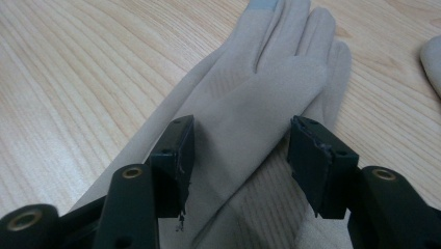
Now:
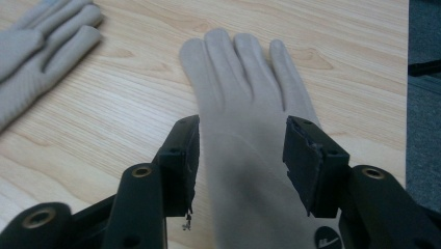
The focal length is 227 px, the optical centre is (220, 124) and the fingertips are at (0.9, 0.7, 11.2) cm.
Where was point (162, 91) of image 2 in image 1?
[392, 95]
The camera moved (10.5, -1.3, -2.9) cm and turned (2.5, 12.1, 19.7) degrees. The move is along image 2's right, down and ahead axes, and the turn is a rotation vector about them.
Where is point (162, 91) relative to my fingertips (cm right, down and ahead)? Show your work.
Match in image 1: (392, 95)
Lens distortion: small
Without the rotation = (392, 95) rotated by (-2.5, -12.1, -19.7) degrees = (311, 66)
Parallax in x = 311 - 162 = 149 px
Pixels from centre = 311 - 220 = 91 px
Depth = (focal length × move right - pixels from centre × move ahead) / parallax = (227 × 10.5 - 91 × (-2.9)) / 149 = (2383.5 - (-263.9)) / 149 = 2647.4 / 149 = 17.8 cm
Right of the camera = (x - centre x) × depth / focal length = (162 - 220) × 17.8 / 227 = -4.5 cm
Down from the camera = (y - centre y) × depth / focal length = (91 - 124) × 17.8 / 227 = -2.6 cm
Offset = (right, down, depth) - fingertips = (-4.5, -2.6, 17.8) - (0.9, 0.7, 11.2) = (-5.4, -3.3, 6.6) cm
Between the fingers? no
